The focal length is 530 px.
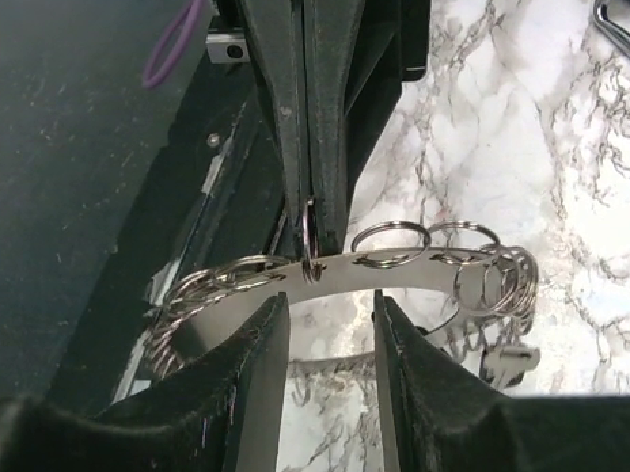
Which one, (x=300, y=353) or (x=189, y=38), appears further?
(x=189, y=38)

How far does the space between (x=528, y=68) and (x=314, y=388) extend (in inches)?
11.63

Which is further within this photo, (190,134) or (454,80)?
(190,134)

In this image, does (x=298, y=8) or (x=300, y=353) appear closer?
(x=298, y=8)

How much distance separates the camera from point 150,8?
55.1cm

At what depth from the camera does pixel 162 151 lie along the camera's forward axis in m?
0.463

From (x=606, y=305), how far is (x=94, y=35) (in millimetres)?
529

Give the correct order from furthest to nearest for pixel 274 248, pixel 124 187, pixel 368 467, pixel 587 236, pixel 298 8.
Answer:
pixel 124 187 → pixel 274 248 → pixel 587 236 → pixel 368 467 → pixel 298 8

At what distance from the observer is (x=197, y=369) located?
0.098m

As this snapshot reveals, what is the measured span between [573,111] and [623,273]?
131 millimetres

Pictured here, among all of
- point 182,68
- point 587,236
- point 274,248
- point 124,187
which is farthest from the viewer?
point 182,68

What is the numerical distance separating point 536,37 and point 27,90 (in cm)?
47.9

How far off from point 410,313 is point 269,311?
0.753 feet

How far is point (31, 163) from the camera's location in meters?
0.496

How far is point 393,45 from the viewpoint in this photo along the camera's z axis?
171 mm

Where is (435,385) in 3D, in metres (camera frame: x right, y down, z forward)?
(0.019, 0.024, 0.084)

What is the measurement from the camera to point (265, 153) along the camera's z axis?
0.437 m

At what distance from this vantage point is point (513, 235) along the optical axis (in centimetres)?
35.6

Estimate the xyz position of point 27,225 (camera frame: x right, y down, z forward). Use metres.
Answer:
(-0.242, -0.009, 0.465)

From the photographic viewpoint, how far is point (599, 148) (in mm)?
367

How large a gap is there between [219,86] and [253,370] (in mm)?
419

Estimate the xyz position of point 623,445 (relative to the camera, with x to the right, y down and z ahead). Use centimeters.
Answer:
(1.9, 1.3, 3.1)

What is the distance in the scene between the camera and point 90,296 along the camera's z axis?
1.367 feet
